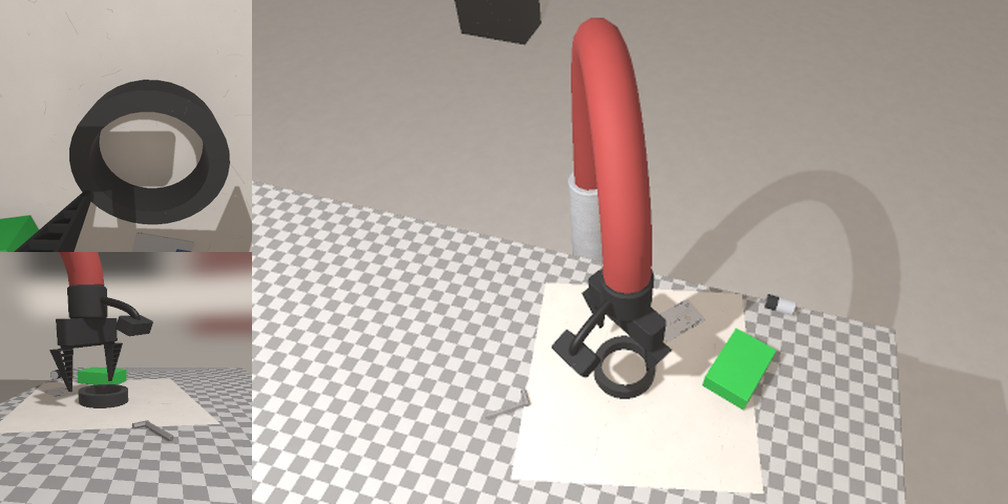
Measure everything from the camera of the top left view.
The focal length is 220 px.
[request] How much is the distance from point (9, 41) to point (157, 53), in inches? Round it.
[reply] Around 4 inches.
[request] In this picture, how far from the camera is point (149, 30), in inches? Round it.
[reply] Roughly 5 inches.
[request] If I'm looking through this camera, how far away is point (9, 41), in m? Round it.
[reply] Maybe 0.14 metres.
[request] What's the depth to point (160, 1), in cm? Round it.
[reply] Roughly 12 centimetres from the viewpoint.
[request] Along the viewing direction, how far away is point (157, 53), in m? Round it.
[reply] Maybe 0.13 metres.
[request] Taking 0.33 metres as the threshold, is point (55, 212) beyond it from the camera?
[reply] no
